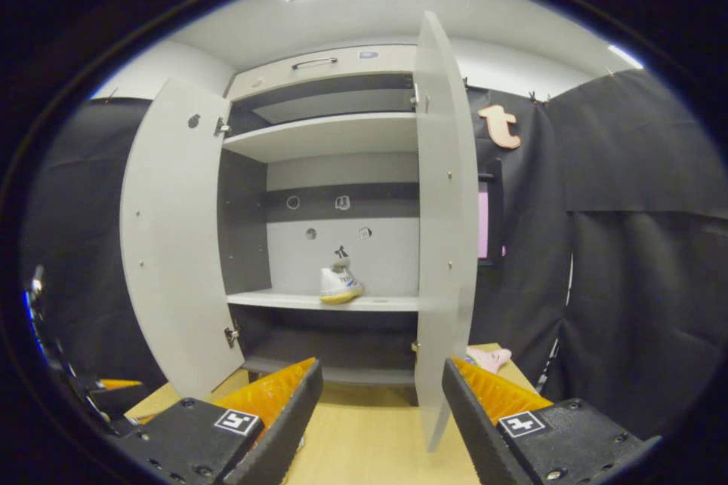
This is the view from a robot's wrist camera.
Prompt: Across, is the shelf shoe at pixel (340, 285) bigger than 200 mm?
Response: No

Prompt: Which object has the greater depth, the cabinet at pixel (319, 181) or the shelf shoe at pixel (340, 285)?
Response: cabinet

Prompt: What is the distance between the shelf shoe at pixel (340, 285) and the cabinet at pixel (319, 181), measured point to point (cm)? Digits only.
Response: 39.6

